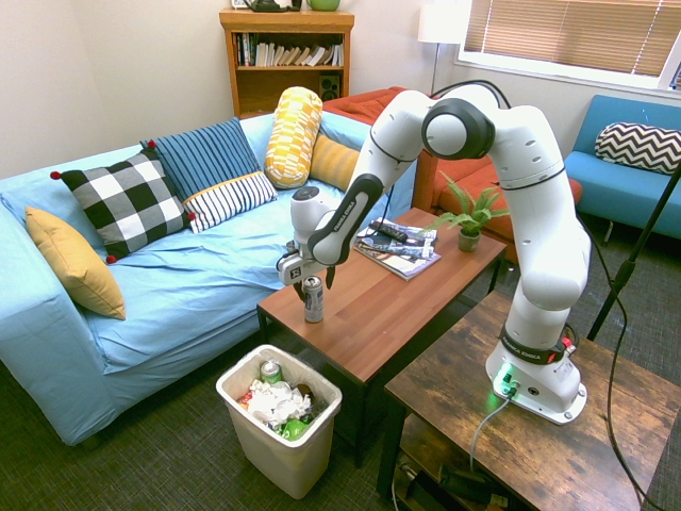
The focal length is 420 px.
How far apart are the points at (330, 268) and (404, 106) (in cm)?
54.5
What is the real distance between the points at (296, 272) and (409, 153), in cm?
45.6
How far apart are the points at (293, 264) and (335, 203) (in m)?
0.203
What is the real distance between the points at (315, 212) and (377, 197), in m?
0.200
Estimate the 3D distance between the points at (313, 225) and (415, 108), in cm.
38.2
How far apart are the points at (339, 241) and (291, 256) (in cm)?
21.1
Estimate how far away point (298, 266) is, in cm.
112.0
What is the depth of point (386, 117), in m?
0.811
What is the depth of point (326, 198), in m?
1.014
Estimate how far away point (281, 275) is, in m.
1.116
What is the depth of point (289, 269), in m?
1.104
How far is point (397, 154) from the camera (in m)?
0.827
